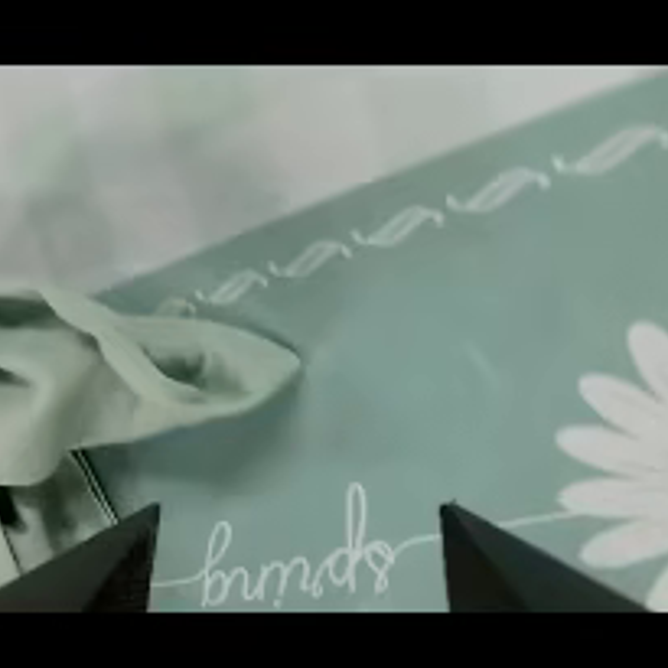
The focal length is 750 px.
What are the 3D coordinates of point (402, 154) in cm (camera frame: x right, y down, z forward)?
(2.3, -6.2, 26.5)

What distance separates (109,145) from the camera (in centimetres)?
30.9

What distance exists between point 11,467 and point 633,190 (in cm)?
25.9

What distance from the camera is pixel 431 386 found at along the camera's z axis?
26.8 centimetres

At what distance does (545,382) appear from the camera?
0.828 feet

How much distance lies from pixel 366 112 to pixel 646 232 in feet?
0.332

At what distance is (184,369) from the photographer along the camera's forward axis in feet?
1.017

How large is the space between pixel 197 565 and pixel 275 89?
0.639 ft

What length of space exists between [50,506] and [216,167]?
0.176 metres

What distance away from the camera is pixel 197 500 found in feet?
1.032

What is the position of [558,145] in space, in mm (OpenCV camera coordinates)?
(71, -60, 245)

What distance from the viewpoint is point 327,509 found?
0.287 m

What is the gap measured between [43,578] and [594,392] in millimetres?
179

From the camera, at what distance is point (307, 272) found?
282mm

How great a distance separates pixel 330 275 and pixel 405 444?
0.068 m

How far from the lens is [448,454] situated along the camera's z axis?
26.7 cm

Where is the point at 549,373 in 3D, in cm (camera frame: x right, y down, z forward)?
(7.1, 1.3, 25.2)

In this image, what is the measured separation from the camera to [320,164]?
0.276 meters
